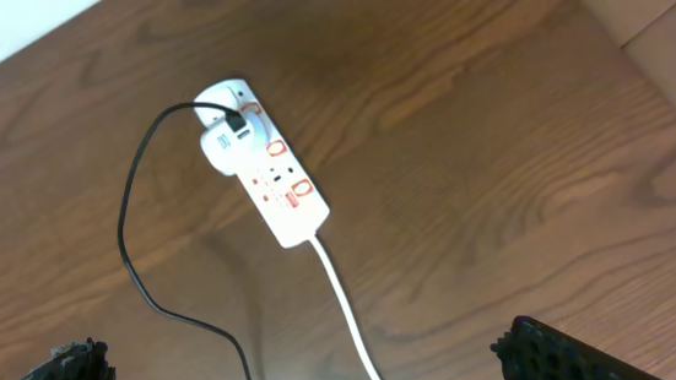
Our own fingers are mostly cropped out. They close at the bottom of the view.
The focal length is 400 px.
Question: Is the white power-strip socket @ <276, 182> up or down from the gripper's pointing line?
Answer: Down.

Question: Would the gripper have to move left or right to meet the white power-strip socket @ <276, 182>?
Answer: Left.

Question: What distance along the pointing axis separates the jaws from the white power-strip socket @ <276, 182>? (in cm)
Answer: 33.8 centimetres.

